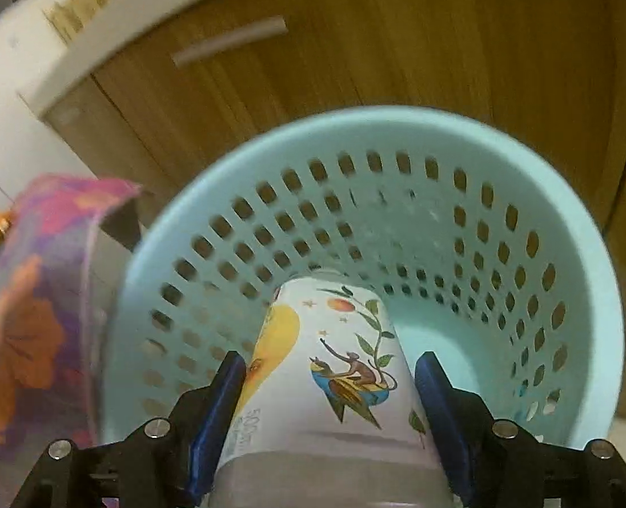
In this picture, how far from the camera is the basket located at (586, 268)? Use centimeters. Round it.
~11 centimeters
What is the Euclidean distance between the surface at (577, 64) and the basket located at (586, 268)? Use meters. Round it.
~0.13 meters
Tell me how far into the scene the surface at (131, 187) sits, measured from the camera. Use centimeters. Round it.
~30 centimeters
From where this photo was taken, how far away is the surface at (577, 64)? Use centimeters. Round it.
~14 centimeters
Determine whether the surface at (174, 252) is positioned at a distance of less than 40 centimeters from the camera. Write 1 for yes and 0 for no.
1
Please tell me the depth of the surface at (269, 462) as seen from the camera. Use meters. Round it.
~0.07 meters
